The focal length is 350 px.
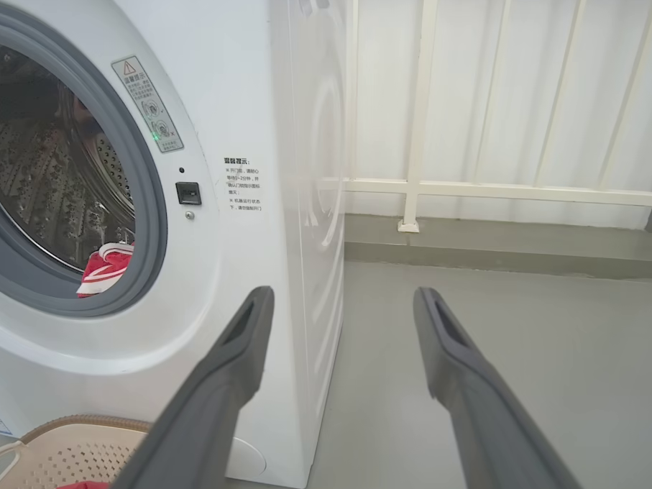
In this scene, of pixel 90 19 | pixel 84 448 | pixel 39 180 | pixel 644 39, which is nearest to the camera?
pixel 90 19

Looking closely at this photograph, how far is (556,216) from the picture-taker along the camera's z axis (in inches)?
51.29

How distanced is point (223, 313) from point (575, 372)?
0.777m

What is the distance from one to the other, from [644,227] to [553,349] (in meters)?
0.850

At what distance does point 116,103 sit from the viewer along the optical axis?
12.64 inches

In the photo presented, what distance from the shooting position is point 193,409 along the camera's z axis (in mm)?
66

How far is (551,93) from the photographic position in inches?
43.79

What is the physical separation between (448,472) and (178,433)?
0.632 meters

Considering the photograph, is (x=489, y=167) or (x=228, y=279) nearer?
(x=228, y=279)

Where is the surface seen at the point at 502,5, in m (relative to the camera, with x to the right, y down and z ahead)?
(0.519, -0.704, 1.056)

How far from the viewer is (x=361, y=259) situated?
48.48 inches

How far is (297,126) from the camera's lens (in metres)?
0.342

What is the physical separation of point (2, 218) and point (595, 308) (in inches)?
51.29

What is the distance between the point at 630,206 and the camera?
1251mm

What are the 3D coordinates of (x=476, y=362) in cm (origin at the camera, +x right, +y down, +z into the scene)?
(3.4, 2.7, 7.8)

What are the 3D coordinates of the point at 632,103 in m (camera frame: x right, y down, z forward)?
(0.878, -0.405, 0.996)

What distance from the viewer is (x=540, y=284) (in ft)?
3.502

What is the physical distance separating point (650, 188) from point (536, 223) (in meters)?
0.383

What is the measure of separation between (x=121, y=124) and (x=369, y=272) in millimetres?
916

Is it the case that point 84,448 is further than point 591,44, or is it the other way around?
point 591,44

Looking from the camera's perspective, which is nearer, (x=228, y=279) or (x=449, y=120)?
(x=228, y=279)

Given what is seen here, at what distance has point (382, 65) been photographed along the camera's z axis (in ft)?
3.797

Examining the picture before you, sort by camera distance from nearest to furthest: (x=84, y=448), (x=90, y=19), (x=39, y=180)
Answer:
(x=90, y=19), (x=84, y=448), (x=39, y=180)
